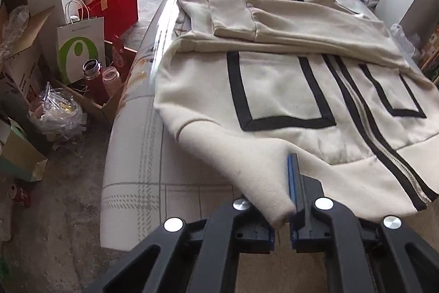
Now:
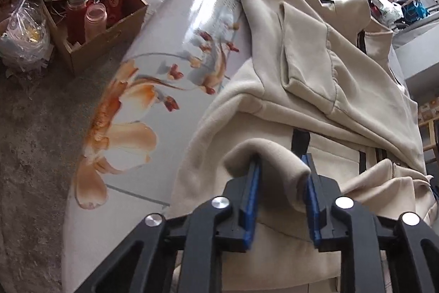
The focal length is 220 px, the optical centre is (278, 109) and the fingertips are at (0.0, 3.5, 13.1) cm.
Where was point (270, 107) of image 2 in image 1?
[202, 42]
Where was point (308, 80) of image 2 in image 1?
[231, 26]
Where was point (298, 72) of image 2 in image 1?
[219, 23]
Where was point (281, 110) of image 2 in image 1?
[211, 42]
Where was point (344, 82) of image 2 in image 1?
[266, 19]
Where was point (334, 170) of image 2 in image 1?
[270, 69]
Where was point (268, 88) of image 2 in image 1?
[199, 34]
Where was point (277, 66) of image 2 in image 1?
[208, 27]
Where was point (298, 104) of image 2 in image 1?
[227, 39]
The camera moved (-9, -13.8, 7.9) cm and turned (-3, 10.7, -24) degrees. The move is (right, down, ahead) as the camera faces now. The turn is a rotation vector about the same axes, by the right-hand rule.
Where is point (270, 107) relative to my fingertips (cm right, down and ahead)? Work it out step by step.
Match in image 1: (202, 42)
Lens distortion: too large to triangulate
Depth ~ 15.7 cm
Right of the camera = (x - centre x) * depth / focal length = (270 - 278) * 15.7 / 220 = -0.6 cm
Down from the camera = (y - centre y) * depth / focal length = (107 - 109) * 15.7 / 220 = -0.1 cm
Offset = (right, down, depth) - fingertips = (-0.6, -0.1, 15.7) - (0.0, 3.5, 13.1) = (-0.6, -3.6, 2.6) cm
Between the fingers? no
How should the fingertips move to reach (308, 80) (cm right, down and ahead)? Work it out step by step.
Match in image 1: (231, 26)
Lens distortion: too large to triangulate
Depth ~ 19.2 cm
Right of the camera = (x - centre x) * depth / focal length = (308 - 278) * 19.2 / 220 = 2.6 cm
Down from the camera = (y - centre y) * depth / focal length = (80 - 109) * 19.2 / 220 = -2.5 cm
Offset = (right, down, depth) - fingertips = (2.6, -2.5, 19.2) - (0.0, 3.5, 13.1) = (2.6, -6.0, 6.1) cm
Between the fingers? no
